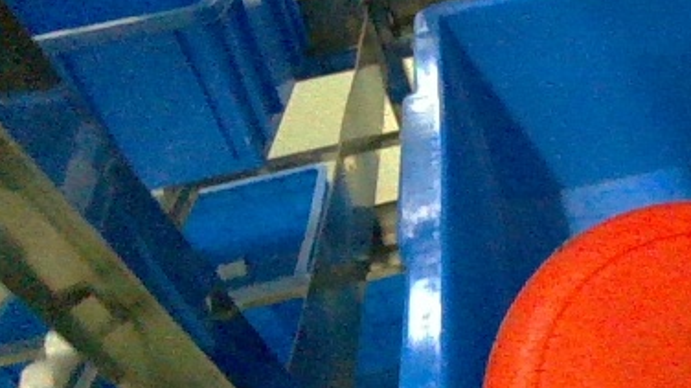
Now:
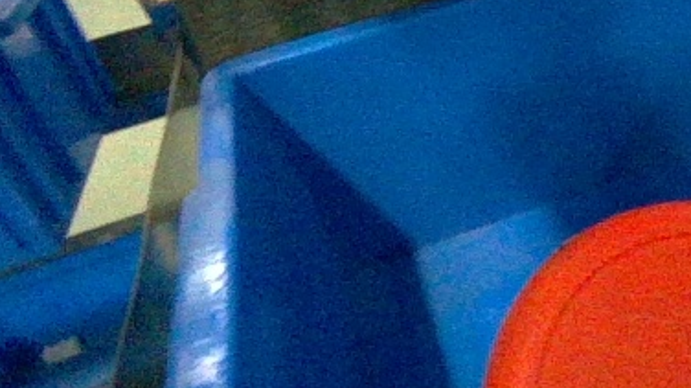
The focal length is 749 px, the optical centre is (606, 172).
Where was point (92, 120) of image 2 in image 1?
[291, 67]
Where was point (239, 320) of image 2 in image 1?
[445, 191]
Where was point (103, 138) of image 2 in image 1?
[297, 85]
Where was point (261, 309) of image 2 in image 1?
[456, 192]
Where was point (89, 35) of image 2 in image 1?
out of view
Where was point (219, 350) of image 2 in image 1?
[432, 206]
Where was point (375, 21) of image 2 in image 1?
out of view
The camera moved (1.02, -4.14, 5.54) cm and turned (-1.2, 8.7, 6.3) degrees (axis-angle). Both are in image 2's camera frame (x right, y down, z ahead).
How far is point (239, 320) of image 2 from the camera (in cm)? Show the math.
Match in image 1: (445, 191)
Lens distortion: small
With the camera's turn undone = (445, 191) rotated by (1.2, -8.7, -6.3) degrees = (324, 201)
Shift in y = 201 - 320 = -119 px
Pixels from centre = 201 - 172 = 29 px
Depth = (focal length * move down - pixels from centre * move ahead) / shift = (749 * (-4.14) - 29 * 5.54) / (-119) = (-3100.86 - 160.66) / (-119) = -3261.52 / (-119) = 27.4 cm
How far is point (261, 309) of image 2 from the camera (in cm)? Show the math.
Match in image 1: (456, 192)
Lens distortion: small
With the camera's turn undone = (456, 192) rotated by (1.2, -8.7, -6.3) degrees = (336, 200)
Shift in y = 200 - 309 = -109 px
Pixels from centre = 200 - 172 = 28 px
Depth = (focal length * move down - pixels from centre * move ahead) / shift = (749 * (-4.14) - 28 * 5.54) / (-109) = (-3100.86 - 155.12) / (-109) = -3255.98 / (-109) = 29.9 cm
